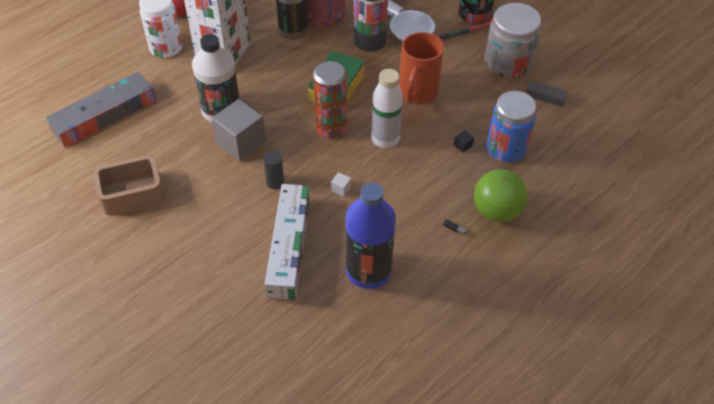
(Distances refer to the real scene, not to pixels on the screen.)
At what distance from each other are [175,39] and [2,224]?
0.443 meters

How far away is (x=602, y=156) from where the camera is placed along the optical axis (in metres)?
1.382

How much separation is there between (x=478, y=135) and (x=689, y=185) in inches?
13.67

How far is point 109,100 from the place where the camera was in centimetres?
140.0

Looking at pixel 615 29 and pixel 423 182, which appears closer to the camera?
pixel 423 182

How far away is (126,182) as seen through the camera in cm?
133.4

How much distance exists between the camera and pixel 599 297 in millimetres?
1218

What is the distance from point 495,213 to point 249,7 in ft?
2.182

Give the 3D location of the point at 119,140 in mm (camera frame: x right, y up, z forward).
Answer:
(-396, 102, 1391)

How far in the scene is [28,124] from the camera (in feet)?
4.628

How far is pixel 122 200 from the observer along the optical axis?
1278mm

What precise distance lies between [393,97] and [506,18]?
0.918ft

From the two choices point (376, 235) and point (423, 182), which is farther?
point (423, 182)

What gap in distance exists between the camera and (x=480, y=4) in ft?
5.040

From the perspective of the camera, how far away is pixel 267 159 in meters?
1.289

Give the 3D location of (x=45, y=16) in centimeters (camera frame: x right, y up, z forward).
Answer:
(-58.9, 35.2, 157.8)

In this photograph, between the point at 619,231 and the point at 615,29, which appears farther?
the point at 615,29
